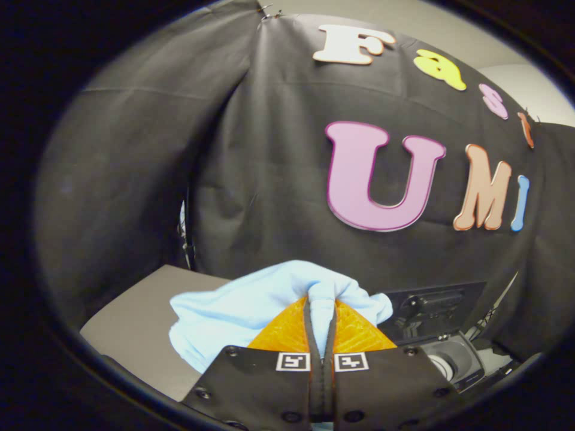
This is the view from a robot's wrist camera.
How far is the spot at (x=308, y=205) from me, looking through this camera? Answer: About 49.3cm
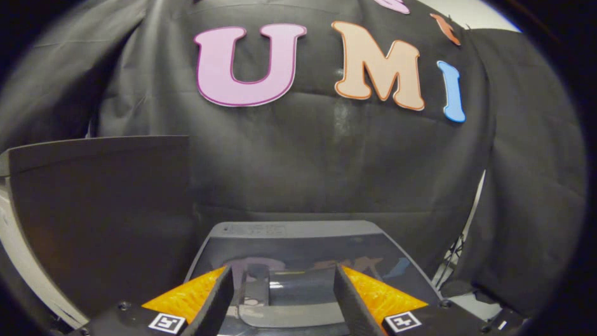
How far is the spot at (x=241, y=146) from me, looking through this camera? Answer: About 53.6cm
